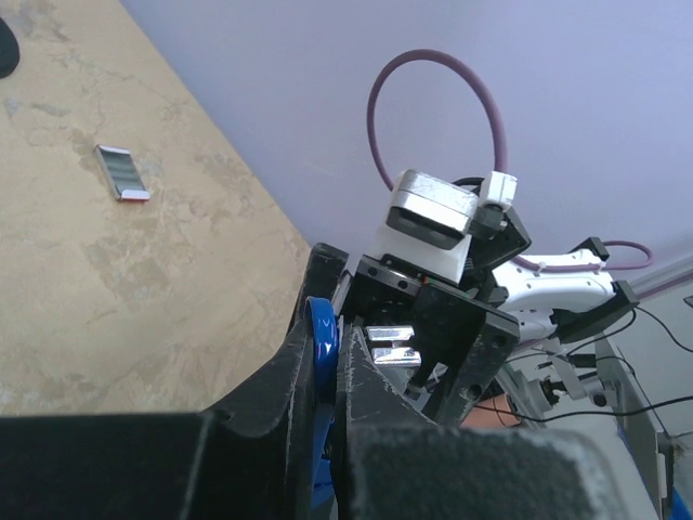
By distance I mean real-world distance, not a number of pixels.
Query: Tell me the distance between the spot at pixel x=309, y=60 and the spot at pixel x=558, y=183. Reply in plain English.
Result: 0.458 metres or so.
Query: What's the z-distance of the spot at pixel x=309, y=60 from the camera? Reply in plain English.
Result: Around 0.688 metres.
Query: farther from camera: the spot at pixel x=666, y=469 than the spot at pixel x=72, y=289? (yes/no)
Result: Yes.
Query: in the picture how much farther away the spot at pixel x=558, y=183 is than the spot at pixel x=69, y=167
Reply in plain English.
Result: Close to 0.245 metres.
